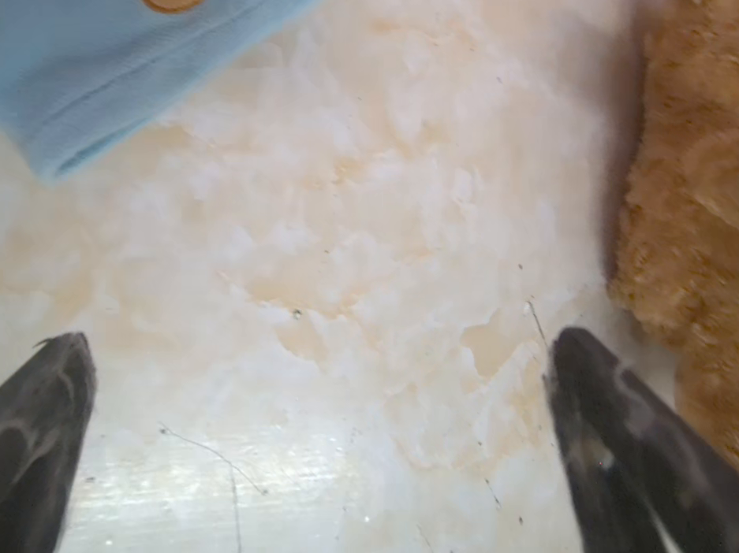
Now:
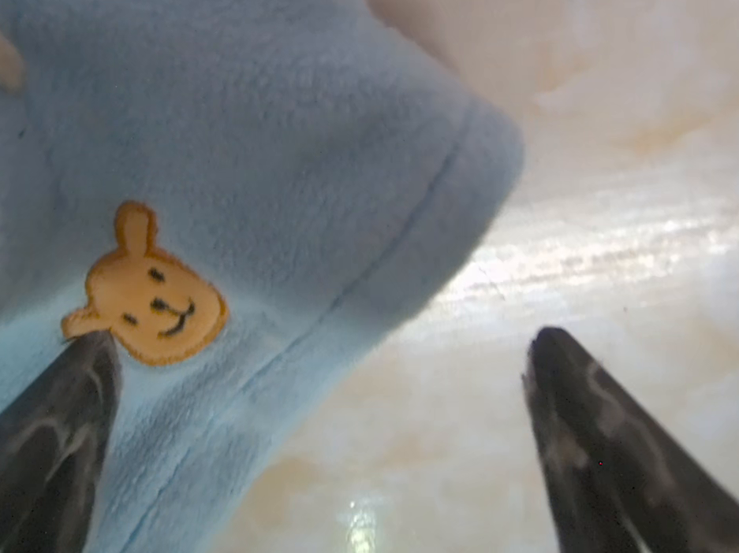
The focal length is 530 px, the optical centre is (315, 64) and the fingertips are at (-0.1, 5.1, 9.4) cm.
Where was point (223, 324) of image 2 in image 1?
[200, 1]
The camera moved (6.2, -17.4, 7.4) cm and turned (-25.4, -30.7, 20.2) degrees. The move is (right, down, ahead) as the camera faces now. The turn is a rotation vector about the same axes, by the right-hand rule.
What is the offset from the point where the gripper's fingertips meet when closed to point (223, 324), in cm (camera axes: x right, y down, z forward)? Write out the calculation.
Match in image 1: (200, 1)
Lens distortion: small
Corrected for the turn = (200, 1) rotated by (25.4, 30.7, -20.2) degrees = (429, -275)
Parallax in y = -275 - 324 = -599 px
Pixels from centre = -275 - 64 = -339 px
Depth = (focal length * move down - pixels from centre * move ahead) / parallax = (530 * (-17.4) - (-339) * 7.4) / (-599) = (-9222 - (-2508.6)) / (-599) = -6713.4 / (-599) = 11.2 cm
Right of the camera: about -2.0 cm
Down from the camera: about 5.2 cm
Offset = (right, down, depth) - fingertips = (-2.0, 5.2, 11.2) - (-0.1, 5.1, 9.4) = (-1.9, 0.1, 1.8) cm
If I closed now, would that point be between the fingertips? no
